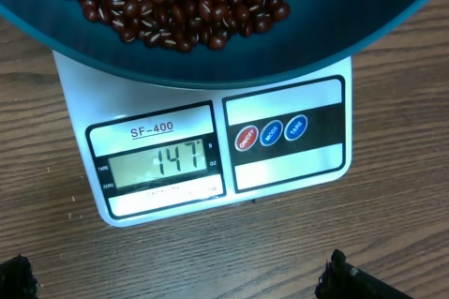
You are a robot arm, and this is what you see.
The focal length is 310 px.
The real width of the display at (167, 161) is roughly 17 millimeters.
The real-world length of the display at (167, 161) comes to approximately 52 millimeters.
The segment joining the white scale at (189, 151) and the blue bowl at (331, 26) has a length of 91 millimeters.
